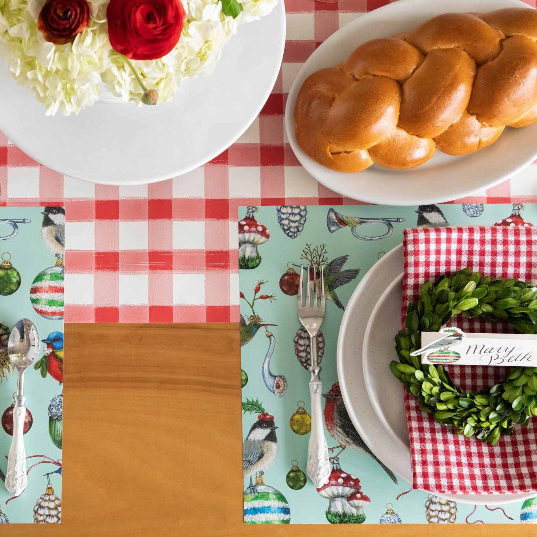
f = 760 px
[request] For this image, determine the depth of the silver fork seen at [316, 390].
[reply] Roughly 27.2 inches.
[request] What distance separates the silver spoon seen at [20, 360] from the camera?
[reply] Maybe 27.5 inches.
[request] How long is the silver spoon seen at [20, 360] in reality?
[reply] It's about 6.4 inches long.
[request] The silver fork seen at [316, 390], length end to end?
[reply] About 8.0 inches.
